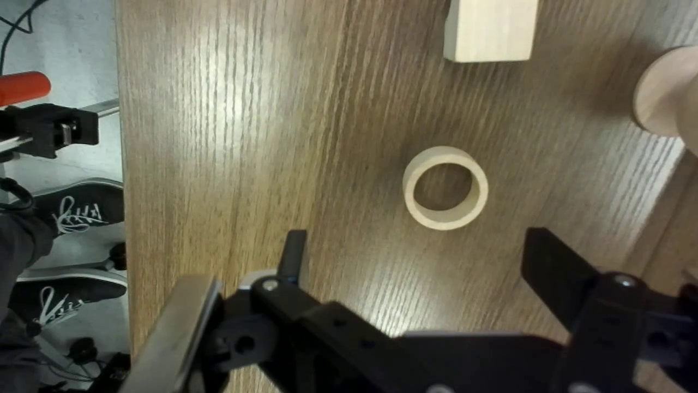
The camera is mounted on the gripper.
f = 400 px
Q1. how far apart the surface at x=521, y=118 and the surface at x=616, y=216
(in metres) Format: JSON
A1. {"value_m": 0.077}

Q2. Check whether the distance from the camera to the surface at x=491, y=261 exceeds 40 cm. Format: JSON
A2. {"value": false}

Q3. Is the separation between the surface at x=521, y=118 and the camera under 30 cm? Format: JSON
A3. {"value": true}

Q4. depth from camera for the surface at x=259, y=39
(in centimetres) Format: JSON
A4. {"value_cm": 18.6}

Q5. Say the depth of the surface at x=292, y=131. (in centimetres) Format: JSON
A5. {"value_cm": 20.2}

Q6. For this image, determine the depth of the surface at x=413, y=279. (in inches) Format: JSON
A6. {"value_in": 9.2}

